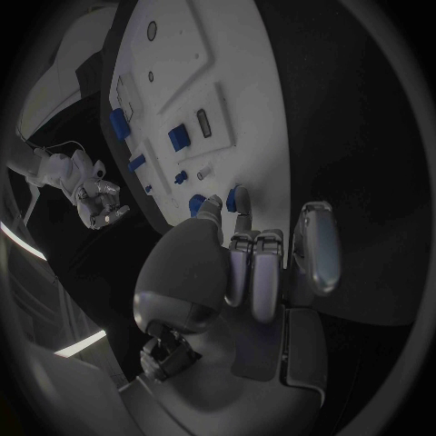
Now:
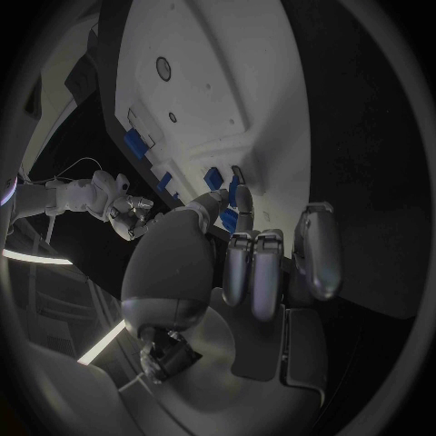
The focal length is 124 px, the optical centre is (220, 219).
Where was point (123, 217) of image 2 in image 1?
[89, 201]
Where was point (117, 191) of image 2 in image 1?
[92, 174]
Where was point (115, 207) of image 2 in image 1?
[85, 188]
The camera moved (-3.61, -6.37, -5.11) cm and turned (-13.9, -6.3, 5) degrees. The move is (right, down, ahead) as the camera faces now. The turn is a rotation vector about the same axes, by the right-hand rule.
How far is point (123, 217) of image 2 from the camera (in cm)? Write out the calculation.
Match in image 1: (89, 201)
Lens distortion: too large to triangulate
Depth ≈ 30.7 cm
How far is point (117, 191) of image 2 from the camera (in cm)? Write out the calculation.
Match in image 1: (92, 174)
Lens distortion: too large to triangulate
Depth ≈ 31.0 cm
